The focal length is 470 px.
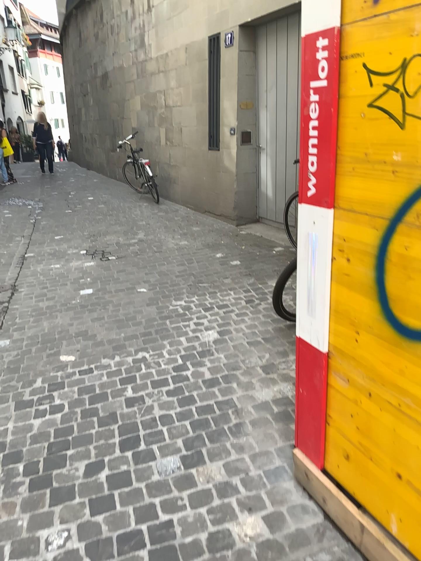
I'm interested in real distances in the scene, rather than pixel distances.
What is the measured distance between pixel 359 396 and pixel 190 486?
2.78 ft

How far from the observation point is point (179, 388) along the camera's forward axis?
2604 millimetres

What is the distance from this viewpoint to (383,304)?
1.32 meters

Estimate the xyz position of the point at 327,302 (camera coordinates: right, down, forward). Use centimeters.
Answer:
(39, 9, 155)

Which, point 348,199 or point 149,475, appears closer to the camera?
point 348,199

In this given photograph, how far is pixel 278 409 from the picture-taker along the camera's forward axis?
236 cm

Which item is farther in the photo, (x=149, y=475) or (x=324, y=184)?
(x=149, y=475)

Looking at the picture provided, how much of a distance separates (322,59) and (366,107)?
0.22 metres

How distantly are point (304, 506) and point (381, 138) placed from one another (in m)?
1.37

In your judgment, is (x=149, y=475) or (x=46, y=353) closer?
(x=149, y=475)

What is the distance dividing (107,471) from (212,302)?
73.3 inches

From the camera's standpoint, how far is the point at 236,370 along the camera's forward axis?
8.96 feet

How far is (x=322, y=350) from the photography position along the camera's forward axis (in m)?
1.61

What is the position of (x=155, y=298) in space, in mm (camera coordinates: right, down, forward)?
(-452, 199, 3912)

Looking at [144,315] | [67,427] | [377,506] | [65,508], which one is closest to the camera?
[377,506]

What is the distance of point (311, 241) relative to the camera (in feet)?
5.06

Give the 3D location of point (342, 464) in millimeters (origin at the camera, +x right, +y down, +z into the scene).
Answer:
(467, 671, 1646)

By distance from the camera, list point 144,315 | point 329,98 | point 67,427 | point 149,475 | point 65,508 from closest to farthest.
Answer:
point 329,98 < point 65,508 < point 149,475 < point 67,427 < point 144,315

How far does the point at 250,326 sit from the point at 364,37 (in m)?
2.28

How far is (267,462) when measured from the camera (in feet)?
6.60

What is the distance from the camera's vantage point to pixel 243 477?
6.35 ft

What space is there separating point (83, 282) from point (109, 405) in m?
2.11

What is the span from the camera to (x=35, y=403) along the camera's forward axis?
8.45ft
